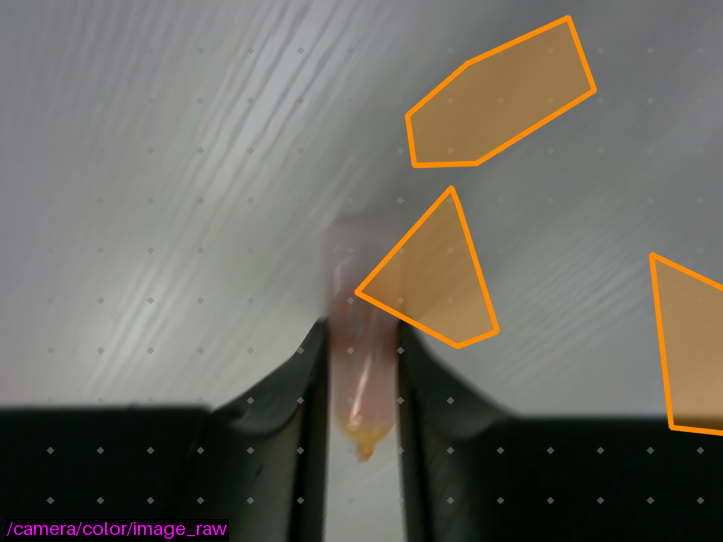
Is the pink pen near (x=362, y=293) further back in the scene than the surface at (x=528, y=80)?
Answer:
Yes.
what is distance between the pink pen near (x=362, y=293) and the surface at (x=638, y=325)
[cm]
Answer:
Around 9.3 cm.
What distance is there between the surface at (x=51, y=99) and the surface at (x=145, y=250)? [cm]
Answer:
Around 4.9 cm.
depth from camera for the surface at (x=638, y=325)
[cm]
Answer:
Around 14.6 cm.
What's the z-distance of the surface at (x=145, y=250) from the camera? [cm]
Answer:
Around 14.4 cm.
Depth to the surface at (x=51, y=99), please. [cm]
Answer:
Around 12.0 cm.
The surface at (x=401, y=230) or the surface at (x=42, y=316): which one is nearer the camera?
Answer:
The surface at (x=401, y=230).
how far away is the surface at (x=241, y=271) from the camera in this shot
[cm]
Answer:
Around 14.6 cm.
